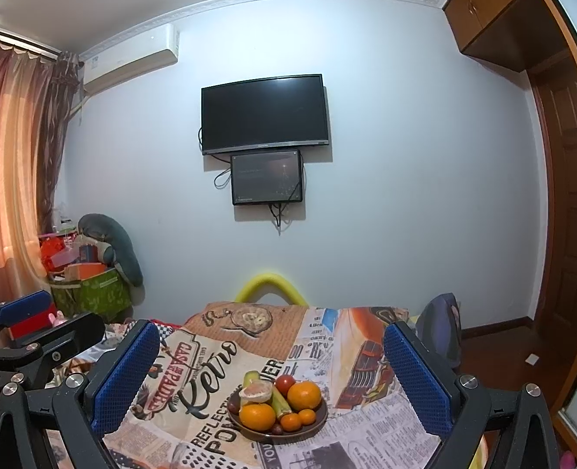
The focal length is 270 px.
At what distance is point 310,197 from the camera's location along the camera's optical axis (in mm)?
1525

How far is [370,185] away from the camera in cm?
148.8

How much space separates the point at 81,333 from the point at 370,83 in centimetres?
174.6

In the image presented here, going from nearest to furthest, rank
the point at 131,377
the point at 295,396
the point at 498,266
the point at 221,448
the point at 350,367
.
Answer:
1. the point at 131,377
2. the point at 221,448
3. the point at 295,396
4. the point at 350,367
5. the point at 498,266

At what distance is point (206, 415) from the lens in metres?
0.420

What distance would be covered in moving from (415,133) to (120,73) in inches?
81.73

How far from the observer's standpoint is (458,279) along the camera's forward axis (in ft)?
4.931

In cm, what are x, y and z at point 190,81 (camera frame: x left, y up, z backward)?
(62.6, 103.0, -149.2)

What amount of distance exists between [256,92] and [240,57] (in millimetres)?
340

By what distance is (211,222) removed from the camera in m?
1.588

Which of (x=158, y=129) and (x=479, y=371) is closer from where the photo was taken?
(x=479, y=371)

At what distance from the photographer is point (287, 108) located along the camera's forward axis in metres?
1.406

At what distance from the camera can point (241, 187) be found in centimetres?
146.8

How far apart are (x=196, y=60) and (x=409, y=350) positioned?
196.3cm

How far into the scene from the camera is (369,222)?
1.513 meters

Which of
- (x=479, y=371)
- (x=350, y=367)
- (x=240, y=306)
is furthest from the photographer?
(x=479, y=371)

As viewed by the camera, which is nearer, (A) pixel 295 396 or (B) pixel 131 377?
(B) pixel 131 377

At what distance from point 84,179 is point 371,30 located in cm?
235.3

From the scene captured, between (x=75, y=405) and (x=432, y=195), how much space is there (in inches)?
67.77

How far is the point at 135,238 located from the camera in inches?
64.33

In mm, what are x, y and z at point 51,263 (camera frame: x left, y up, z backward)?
(1502, -163, -1210)

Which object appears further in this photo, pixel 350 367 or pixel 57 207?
pixel 57 207

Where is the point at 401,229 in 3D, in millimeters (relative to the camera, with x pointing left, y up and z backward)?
(-670, 36, -1502)
